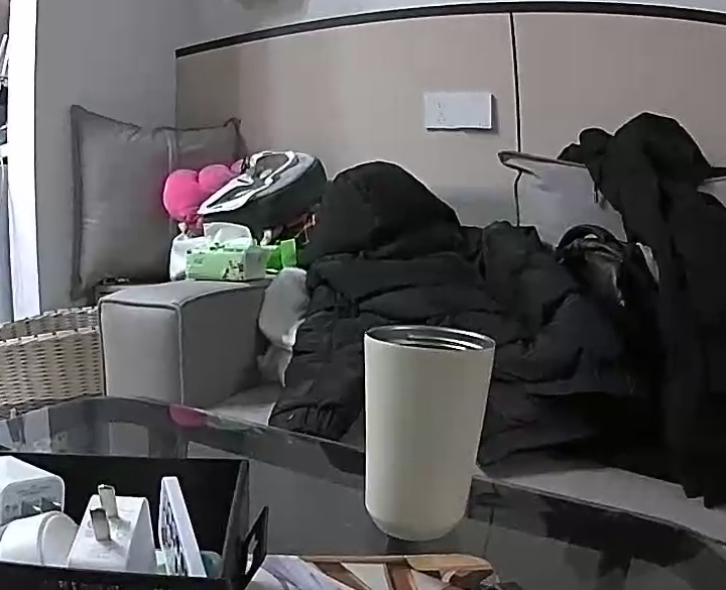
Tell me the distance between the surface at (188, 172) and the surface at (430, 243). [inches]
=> Straight line: 26.9 inches.
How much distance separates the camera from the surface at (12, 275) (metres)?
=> Around 1.444 metres.
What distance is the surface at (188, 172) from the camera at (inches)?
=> It's about 58.7 inches away.
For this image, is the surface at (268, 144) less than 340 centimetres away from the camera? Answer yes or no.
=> Yes.
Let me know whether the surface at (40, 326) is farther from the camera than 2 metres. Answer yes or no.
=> No.
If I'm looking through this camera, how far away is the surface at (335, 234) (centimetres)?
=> Close to 119.6 centimetres.
